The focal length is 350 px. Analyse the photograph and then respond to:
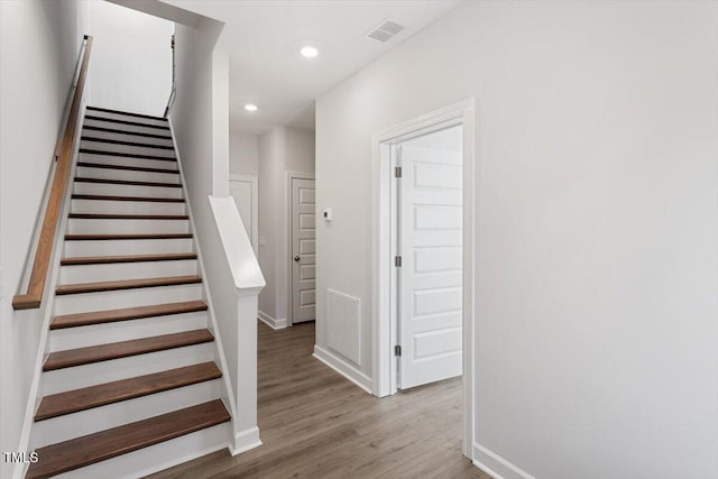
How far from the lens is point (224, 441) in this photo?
2.20m

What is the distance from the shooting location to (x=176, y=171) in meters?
4.01

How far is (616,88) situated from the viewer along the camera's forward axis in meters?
1.44

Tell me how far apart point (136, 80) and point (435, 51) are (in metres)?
5.38

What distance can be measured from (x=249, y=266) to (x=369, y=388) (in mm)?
1486

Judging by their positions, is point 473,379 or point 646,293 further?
point 473,379

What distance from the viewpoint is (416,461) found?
2.08 metres

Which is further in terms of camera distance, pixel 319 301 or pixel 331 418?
pixel 319 301

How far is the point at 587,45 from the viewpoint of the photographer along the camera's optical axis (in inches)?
60.2

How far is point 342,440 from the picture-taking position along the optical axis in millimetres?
2266

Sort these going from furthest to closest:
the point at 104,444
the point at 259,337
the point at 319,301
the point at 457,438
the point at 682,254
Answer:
the point at 259,337 → the point at 319,301 → the point at 457,438 → the point at 104,444 → the point at 682,254

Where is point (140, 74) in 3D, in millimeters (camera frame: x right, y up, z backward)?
(-3490, 2638, -5637)

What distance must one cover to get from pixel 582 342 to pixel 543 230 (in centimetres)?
53

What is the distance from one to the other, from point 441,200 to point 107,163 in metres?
3.56

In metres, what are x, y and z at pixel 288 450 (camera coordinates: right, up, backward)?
(-0.43, -1.29, -2.16)

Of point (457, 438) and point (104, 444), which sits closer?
point (104, 444)

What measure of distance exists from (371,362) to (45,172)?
2648 mm

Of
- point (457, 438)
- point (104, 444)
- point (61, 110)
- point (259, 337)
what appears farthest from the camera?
point (259, 337)

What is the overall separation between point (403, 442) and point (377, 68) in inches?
108

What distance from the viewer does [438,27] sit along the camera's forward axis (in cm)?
228

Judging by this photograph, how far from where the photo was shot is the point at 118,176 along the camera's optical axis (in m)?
3.68

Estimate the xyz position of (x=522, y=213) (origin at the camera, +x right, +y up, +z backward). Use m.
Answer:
(0.83, 0.13, -1.80)

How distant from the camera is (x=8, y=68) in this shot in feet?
5.33
